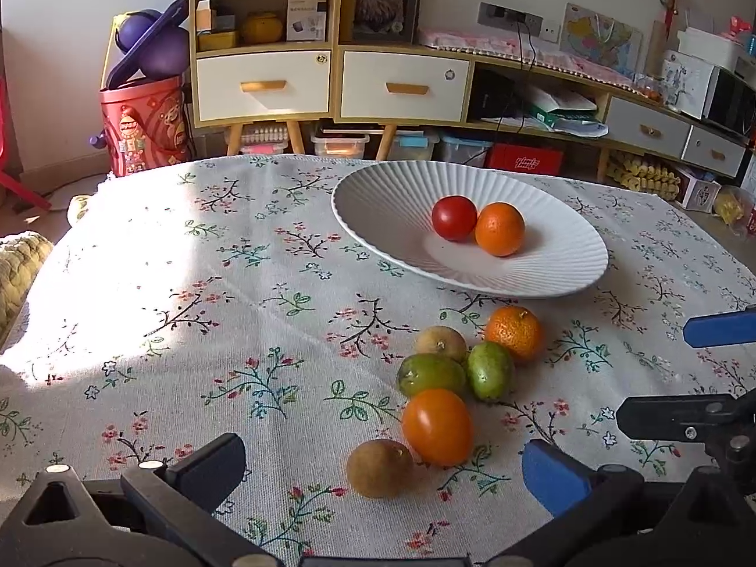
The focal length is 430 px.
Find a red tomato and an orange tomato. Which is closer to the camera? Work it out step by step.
Red tomato: at (454, 217), depth ≈ 32.5 cm
Orange tomato: at (437, 427), depth ≈ 18.5 cm
Depths: 18.5 < 32.5
Closer: orange tomato
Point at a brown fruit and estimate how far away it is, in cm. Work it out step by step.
Pixel: (380, 467)
Edge pixels: (345, 469), (413, 469)
Size in pixels = 413 - 345 = 68 px
Actual size ≈ 2.9 cm
Distance = focal length * actual size / size in pixels = 430 * 2.9 / 68 = 18.3 cm
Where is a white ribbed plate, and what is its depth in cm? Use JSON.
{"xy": [386, 198], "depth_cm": 34.1}
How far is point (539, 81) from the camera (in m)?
1.238
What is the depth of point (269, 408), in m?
0.209
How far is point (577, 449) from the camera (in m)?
0.208
